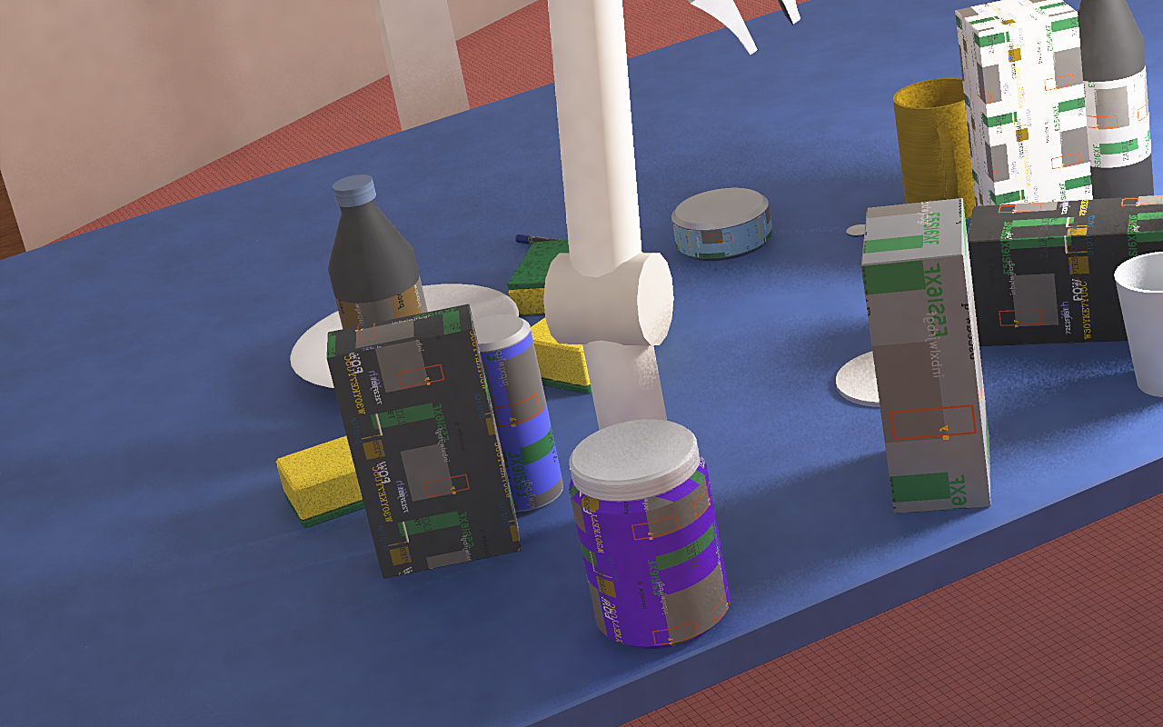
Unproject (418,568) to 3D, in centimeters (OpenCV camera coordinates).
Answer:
(-11.1, 13.9, 145.9)

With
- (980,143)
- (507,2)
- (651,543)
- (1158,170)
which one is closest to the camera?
(651,543)

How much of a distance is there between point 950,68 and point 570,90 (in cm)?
92.8

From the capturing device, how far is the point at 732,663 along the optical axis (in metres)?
1.33

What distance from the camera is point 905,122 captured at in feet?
5.92

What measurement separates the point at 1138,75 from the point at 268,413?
2.474ft

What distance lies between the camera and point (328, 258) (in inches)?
79.06

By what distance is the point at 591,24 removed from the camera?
1319 millimetres

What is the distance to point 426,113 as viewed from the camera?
3.53m

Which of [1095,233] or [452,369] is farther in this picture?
[1095,233]

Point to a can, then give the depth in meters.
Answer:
[520, 411], 1.470 meters

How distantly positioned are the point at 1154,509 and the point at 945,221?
154.7 centimetres

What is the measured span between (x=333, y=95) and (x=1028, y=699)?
2.92 m

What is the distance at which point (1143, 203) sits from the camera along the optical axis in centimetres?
157.9

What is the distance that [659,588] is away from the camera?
1298mm

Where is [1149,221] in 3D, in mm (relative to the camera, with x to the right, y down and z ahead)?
(410, -102, 1548)

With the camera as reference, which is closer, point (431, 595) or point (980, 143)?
point (431, 595)

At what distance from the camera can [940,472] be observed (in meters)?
1.40
